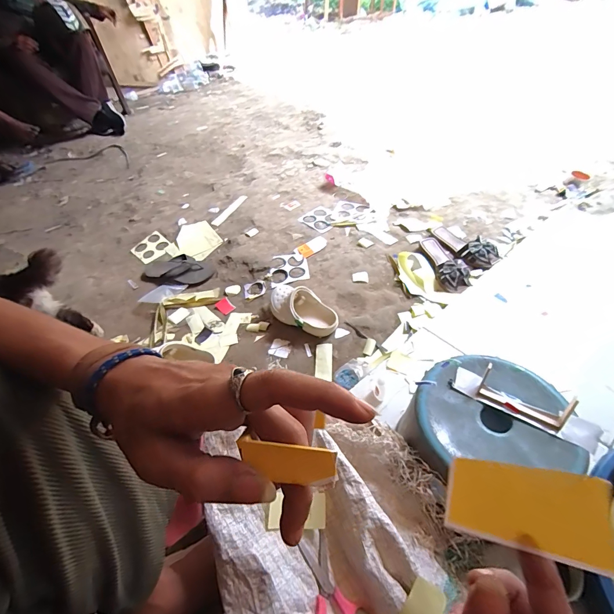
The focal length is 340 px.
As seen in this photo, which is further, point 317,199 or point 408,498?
point 317,199

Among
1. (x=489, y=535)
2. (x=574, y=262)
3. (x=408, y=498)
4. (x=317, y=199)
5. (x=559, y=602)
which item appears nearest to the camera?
(x=559, y=602)

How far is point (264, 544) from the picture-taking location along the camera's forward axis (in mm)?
440

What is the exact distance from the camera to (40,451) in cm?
25.7

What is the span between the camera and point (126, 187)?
5.426 ft

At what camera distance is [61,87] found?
1.837m

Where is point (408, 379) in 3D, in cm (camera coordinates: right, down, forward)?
(21.7, 15.5, 73.3)

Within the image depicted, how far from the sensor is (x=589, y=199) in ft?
3.880

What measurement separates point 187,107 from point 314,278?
1.903 m

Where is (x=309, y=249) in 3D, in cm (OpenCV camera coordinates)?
(0.7, -20.6, 121.9)

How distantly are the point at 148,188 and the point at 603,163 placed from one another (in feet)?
6.434

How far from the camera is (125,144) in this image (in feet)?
6.311

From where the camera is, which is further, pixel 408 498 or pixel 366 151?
pixel 366 151

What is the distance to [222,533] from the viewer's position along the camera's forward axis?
1.433 ft

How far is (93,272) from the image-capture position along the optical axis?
1284 mm

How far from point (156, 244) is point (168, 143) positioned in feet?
2.874

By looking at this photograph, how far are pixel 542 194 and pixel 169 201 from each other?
1.556 m

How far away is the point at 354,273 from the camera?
1118 mm

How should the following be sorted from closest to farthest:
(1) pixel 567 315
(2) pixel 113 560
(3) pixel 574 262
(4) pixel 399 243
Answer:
1. (2) pixel 113 560
2. (1) pixel 567 315
3. (3) pixel 574 262
4. (4) pixel 399 243

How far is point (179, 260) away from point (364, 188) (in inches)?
32.35

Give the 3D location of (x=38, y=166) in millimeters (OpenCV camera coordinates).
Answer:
(-1466, -764, 1864)

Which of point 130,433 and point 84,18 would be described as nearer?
point 130,433

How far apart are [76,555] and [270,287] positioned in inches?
35.74
